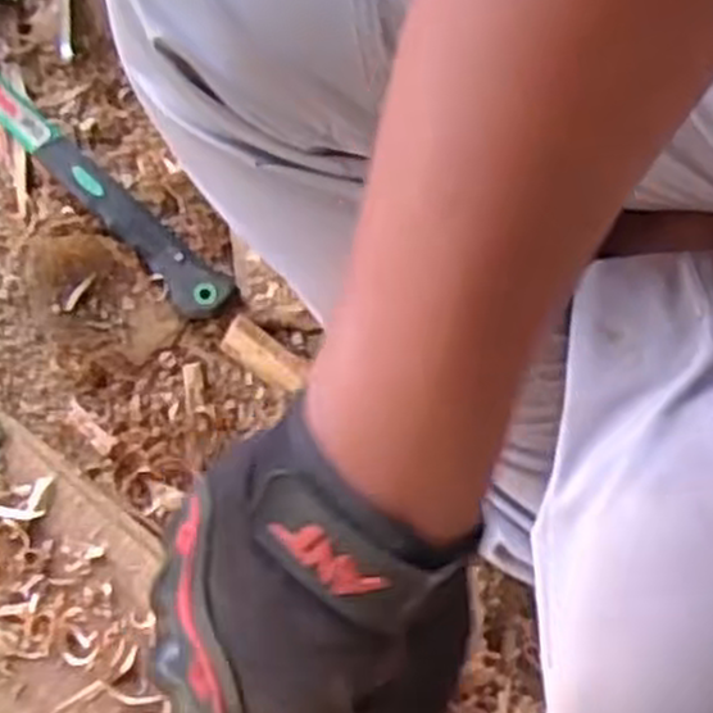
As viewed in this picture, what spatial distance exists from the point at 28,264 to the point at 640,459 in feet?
1.158

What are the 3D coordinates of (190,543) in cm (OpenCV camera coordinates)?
(-5.2, 5.8, 32.4)

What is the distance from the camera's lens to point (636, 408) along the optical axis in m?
0.450

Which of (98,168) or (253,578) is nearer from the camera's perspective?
(253,578)

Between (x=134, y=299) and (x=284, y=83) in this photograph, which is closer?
(x=284, y=83)

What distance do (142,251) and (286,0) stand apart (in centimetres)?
21.5

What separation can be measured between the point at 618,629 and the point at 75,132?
41.2 cm

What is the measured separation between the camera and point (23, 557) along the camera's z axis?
0.516 meters

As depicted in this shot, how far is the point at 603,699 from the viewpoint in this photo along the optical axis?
15.62 inches

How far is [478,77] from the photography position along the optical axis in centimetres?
25.6

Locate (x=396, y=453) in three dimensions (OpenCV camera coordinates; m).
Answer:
(0.010, 0.025, 0.270)

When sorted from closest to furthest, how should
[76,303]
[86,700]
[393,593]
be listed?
[393,593], [86,700], [76,303]

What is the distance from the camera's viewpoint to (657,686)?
39.0cm

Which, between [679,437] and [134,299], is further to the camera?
[134,299]

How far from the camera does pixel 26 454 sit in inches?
20.84

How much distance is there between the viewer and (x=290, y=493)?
0.280 meters

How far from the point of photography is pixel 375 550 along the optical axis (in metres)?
0.269

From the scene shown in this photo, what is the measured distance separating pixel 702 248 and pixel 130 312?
30.9 cm

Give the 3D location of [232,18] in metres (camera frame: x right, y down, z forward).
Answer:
(-0.051, -0.140, 0.416)

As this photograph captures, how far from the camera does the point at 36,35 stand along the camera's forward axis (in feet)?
2.025

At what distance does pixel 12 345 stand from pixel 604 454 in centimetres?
34.6

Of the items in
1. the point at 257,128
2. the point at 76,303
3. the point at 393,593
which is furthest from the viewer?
the point at 76,303
